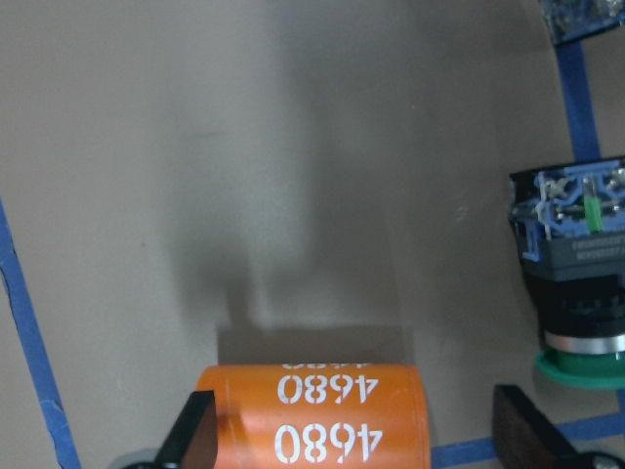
- How far is the labelled orange cylinder located at <313, 416> from me, looking through this camera?
- ~150 mm
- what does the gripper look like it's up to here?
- It looks like it's lining up to pick up an orange cylinder.
- Taking the spot located at <580, 282> as the reference, how far behind it is pixel <382, 283> in depth?
- ~29 mm
- I want to know how far pixel <377, 264> is from the camera.
- ~185 mm
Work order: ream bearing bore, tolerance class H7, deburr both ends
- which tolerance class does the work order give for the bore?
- H7
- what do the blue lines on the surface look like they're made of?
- They look like strips of adhesive tape.
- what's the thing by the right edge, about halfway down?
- It's a dark cylindrical part with a blue mechanism on top, a silver ring and a green base.
- What's the straight distance from the spot located at <580, 282> over to the labelled orange cylinder located at <313, 416>?
- ~102 mm
